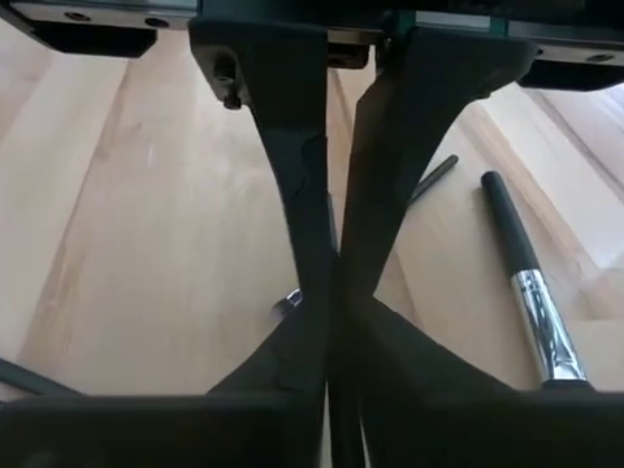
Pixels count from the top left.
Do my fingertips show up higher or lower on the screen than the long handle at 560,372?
higher
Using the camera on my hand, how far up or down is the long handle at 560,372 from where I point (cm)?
down by 3.4
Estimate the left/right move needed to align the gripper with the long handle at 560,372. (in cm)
right by 7.5
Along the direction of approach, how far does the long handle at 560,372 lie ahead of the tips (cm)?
1.6
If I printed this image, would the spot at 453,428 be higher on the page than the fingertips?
no
